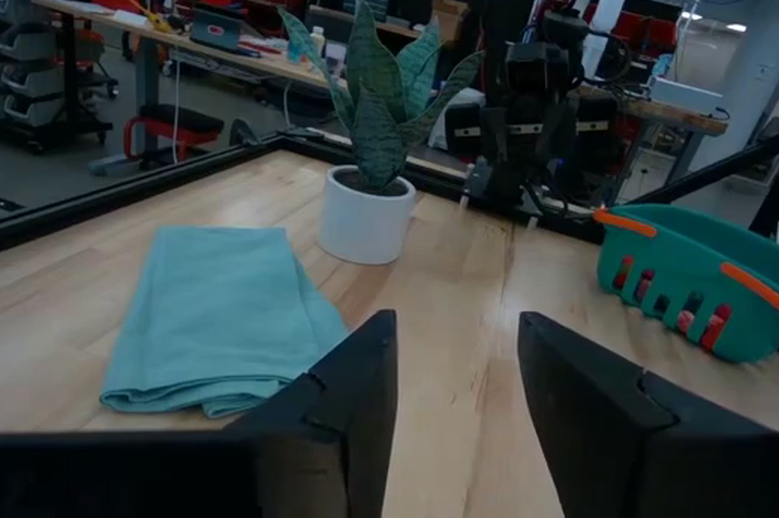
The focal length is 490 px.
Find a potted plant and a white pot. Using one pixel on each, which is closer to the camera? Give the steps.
Potted plant: pixel (387, 113), depth: about 42.6 cm
White pot: pixel (363, 217), depth: about 47.5 cm
Comparison: 42.6 < 47.5
Answer: potted plant
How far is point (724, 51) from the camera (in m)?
4.09
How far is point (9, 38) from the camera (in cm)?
252.9
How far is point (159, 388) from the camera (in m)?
0.28
